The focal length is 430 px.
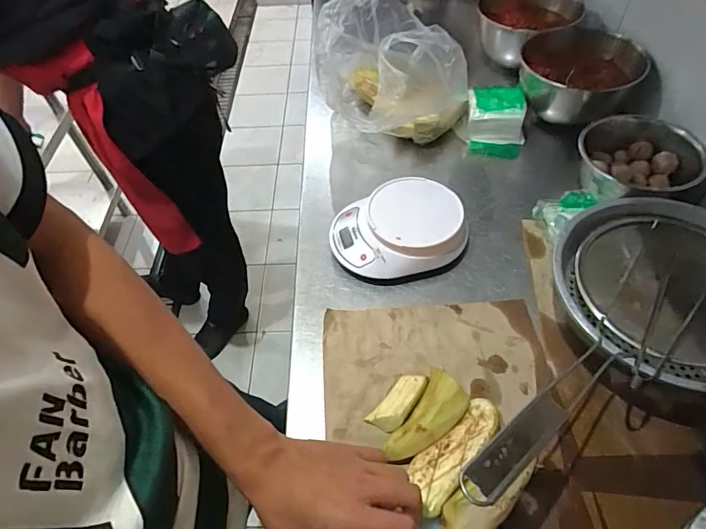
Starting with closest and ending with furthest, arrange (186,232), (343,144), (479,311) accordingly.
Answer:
1. (479,311)
2. (343,144)
3. (186,232)

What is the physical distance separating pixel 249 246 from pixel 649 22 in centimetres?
149.2

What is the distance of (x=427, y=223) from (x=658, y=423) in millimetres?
358

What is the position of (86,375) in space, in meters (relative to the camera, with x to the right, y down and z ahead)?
(-0.171, 0.071, 0.280)

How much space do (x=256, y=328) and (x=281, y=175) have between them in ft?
2.98

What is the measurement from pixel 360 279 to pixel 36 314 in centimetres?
40.6

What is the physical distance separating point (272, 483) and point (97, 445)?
156mm

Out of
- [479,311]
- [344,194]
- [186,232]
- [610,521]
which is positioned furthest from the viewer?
[186,232]

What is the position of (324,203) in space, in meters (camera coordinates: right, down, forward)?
(-0.048, -0.102, 0.731)

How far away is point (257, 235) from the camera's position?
189.7 cm

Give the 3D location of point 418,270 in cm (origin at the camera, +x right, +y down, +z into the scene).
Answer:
(9.2, 0.8, 60.7)

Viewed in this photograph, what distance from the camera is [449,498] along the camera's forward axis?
41.5 centimetres

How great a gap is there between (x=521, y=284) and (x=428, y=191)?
190 mm

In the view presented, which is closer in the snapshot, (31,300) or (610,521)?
(31,300)

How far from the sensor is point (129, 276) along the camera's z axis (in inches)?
14.28

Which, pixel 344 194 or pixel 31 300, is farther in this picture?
pixel 344 194

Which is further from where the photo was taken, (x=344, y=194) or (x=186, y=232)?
(x=186, y=232)

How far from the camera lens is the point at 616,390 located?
1.687 ft

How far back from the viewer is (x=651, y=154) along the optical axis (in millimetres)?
700

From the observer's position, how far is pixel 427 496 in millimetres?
428

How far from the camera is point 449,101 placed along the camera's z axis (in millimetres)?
713

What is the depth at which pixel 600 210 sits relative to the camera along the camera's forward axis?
59.0cm

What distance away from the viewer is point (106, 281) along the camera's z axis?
34.2cm
